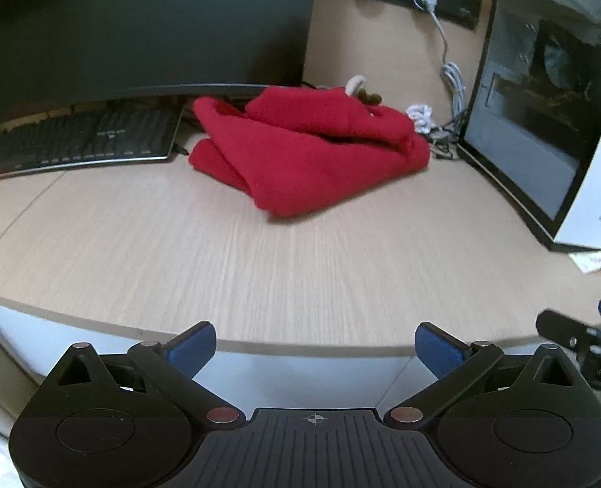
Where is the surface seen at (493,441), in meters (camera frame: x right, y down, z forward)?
(0.040, 0.040, 0.046)

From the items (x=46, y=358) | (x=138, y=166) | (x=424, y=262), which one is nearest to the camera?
(x=46, y=358)

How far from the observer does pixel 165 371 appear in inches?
3.17

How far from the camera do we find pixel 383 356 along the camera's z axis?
0.23 meters

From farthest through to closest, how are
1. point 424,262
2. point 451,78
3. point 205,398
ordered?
point 451,78 > point 424,262 > point 205,398

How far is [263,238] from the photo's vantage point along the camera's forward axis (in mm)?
320

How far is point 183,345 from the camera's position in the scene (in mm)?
108

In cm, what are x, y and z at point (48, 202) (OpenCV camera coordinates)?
(-35.6, -6.4, 33.7)

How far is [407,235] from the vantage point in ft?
1.16

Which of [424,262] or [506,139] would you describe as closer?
[424,262]

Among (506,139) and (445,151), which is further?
(445,151)

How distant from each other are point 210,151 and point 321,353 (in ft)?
0.96

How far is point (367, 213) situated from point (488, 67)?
0.46m

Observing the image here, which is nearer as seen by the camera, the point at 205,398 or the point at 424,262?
the point at 205,398

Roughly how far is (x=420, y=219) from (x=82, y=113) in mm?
602

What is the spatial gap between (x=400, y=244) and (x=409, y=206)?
9.7 cm

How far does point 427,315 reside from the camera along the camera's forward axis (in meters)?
0.26

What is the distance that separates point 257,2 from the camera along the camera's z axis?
1.157ft

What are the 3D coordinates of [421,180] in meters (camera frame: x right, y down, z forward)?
(0.197, -0.106, 0.482)

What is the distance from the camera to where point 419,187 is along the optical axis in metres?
0.46

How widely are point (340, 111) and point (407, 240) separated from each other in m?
0.18

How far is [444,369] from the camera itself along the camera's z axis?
10.8cm

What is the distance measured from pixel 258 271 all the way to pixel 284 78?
11.86 inches
